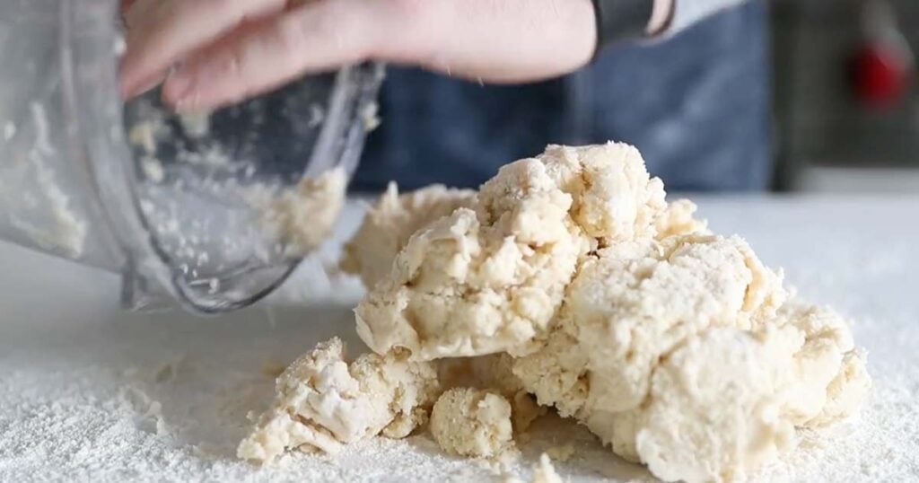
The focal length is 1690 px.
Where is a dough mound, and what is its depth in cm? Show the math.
Position in the image: (693, 359)
Edges: (517, 359), (867, 381)
Size in pixels = sqrt((867 - 517)**2 + (381 - 359)**2) = 351 px
Actual size ~ 16.5 cm
Distance from the camera = focal length * actual size / size in pixels = 1690 * 16.5 / 351 = 79.4 cm
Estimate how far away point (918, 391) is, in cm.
91.6
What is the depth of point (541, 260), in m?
0.815
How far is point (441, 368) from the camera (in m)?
0.863
